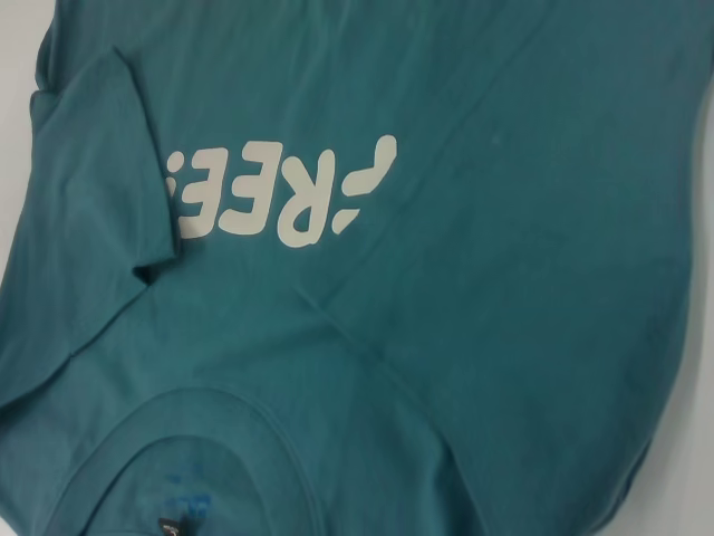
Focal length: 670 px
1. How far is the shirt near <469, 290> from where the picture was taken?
The estimated depth of the shirt near <469, 290> from the camera is 280 millimeters.
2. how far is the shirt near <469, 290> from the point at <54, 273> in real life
The shirt near <469, 290> lies at a distance from the point at <54, 273> of about 303 millimeters.
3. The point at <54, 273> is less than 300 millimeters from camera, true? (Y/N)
N
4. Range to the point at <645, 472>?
From where the picture was taken, the point at <645, 472> is about 232 millimeters away.
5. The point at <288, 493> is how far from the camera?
The depth of the point at <288, 493> is 303 millimeters.
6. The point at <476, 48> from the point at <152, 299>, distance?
From the point at <476, 48> to the point at <152, 299> it is 227 millimeters.
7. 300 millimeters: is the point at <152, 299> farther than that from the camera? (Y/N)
Y
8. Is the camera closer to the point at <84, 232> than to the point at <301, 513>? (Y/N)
N
